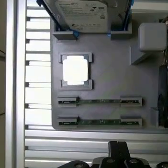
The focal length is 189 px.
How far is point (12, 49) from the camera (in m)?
0.344
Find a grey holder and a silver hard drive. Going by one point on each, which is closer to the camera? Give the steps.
Grey holder: pixel (107, 84), depth ≈ 33.5 cm
Silver hard drive: pixel (81, 12), depth ≈ 24.1 cm
Comparison: 24.1 < 33.5
Closer: silver hard drive
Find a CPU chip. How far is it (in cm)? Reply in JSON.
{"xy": [75, 69], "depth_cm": 32.2}
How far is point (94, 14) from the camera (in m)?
0.246
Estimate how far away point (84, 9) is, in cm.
23.4
